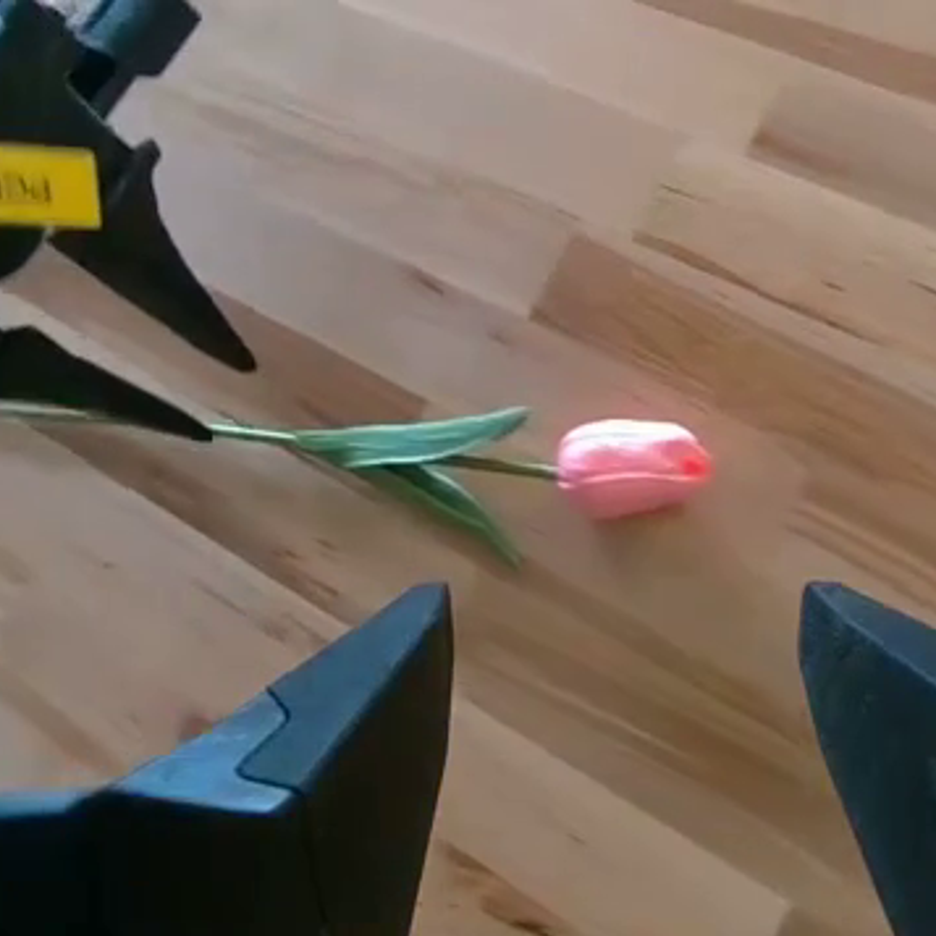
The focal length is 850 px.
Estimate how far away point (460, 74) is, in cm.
34.4
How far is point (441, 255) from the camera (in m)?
0.332
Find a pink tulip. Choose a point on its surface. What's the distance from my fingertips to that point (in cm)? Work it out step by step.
Where the fingertips would meet: pixel (648, 616), depth ≈ 10.9 cm
Pink tulip: pixel (633, 460), depth ≈ 27.5 cm
Ahead = object depth - fingertip depth = 27.5 - 10.9 = 16.6 cm
Right of the fingertips ≈ 1.1 cm
Down from the fingertips ≈ -2.2 cm
Distance = √(ahead² + right² + down²) = √(16.6² + 1.1² + (-2.2)²) = 16.8 cm
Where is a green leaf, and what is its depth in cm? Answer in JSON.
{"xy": [365, 447], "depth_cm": 31.7}
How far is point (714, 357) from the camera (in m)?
0.303
